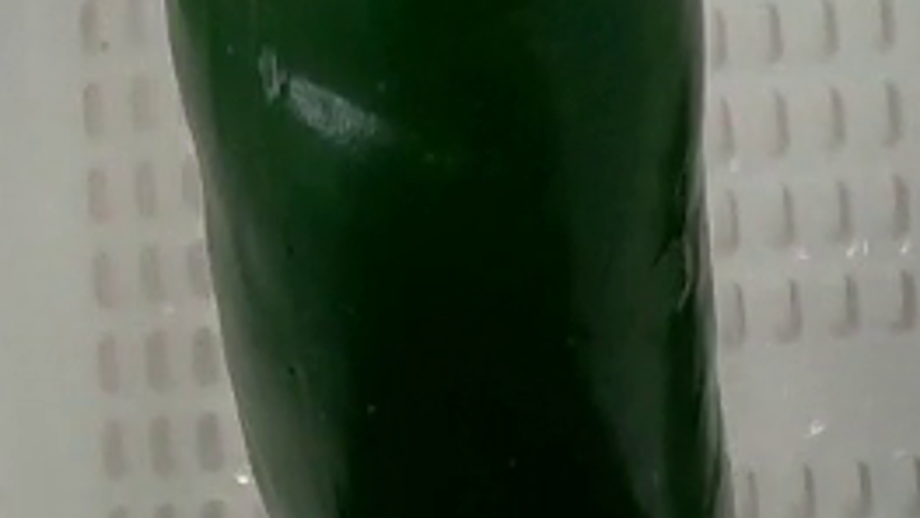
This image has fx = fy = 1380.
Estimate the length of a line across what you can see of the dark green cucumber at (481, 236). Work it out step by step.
Physical size ≈ 3.7 cm
Edge pixels: (211, 251), (700, 224)
Apparent size = √((700 - 211)² + (251 - 224)²) = 490 px
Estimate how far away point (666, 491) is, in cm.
11.3
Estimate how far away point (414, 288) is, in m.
0.10
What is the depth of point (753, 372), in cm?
23.3
